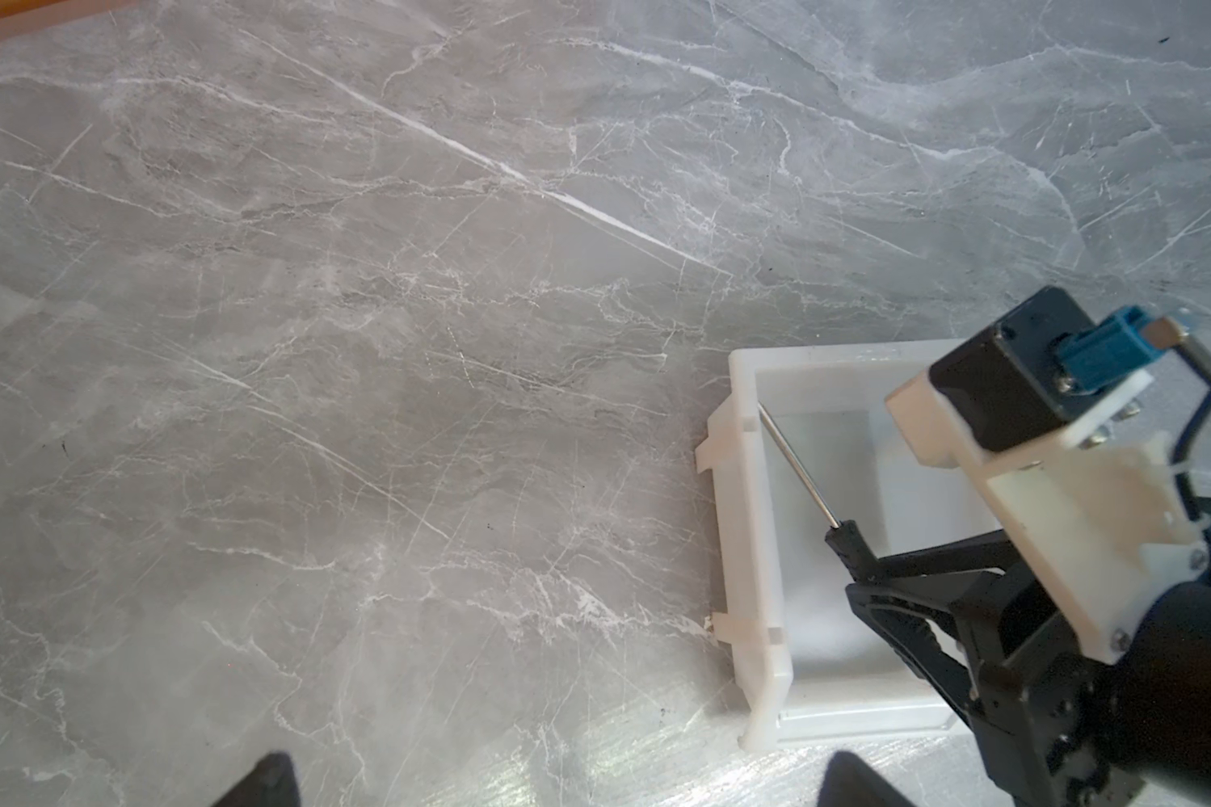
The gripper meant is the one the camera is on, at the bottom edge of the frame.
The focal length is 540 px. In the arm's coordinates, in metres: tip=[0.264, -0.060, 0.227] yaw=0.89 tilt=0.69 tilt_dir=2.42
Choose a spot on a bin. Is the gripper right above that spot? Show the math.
Bin: at (754, 586)
Going straight down, the gripper lands at: (559, 663)
Error right in the image ≈ 0.092 m
Error up in the image ≈ 0.037 m
Image right, in the arm's axes = (cos(yaw), sin(yaw)) = (cos(0.89), sin(0.89)) = (0.629, 0.777)
Image up, in the arm's axes = (-sin(yaw), cos(yaw)) = (-0.777, 0.629)
Move = error right × image right + error up × image up = 0.092 × (0.629, 0.777) + 0.037 × (-0.777, 0.629) = (0.029, 0.095) m
Goal = tip + move = (0.264, -0.060) + (0.029, 0.095) = (0.293, 0.035) m
Distance to move = √(0.029² + 0.095²) = 0.099 m
Lined up (within 0.02 m)? 0.099 ≥ 0.02, so no
